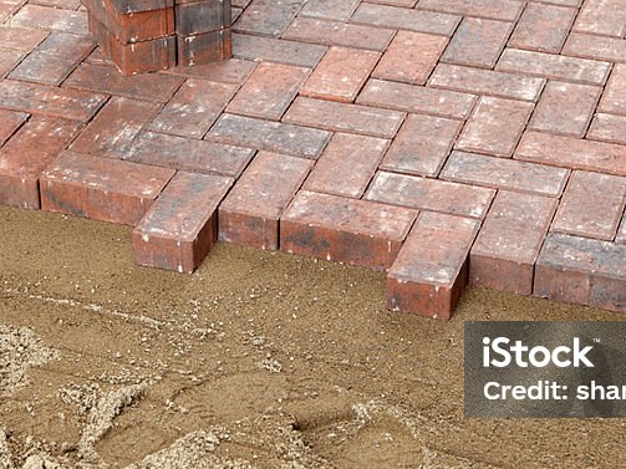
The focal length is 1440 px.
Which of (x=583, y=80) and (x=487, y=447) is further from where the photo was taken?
(x=583, y=80)

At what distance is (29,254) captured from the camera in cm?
428

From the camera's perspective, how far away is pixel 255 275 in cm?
418

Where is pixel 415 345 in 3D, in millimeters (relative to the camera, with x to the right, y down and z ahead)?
(278, 302, 3917)

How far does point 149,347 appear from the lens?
3.91m

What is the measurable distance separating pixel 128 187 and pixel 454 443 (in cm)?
137

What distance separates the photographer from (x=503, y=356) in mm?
3871

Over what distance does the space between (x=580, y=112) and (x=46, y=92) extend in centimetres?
178

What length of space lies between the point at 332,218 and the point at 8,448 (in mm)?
1190

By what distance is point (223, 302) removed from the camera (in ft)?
13.4

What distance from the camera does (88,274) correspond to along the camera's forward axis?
420cm

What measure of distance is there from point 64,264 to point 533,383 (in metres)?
1.42

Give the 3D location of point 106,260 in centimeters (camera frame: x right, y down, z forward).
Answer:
(-61, 8, 425)

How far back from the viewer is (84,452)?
355 centimetres

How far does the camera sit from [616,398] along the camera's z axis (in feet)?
12.2

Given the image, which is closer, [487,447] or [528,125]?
[487,447]

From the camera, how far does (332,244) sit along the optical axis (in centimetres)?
420

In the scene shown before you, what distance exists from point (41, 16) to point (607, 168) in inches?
85.5

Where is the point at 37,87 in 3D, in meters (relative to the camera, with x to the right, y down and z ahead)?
(-0.93, -0.49, 4.86)

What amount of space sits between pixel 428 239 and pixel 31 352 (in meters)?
1.16
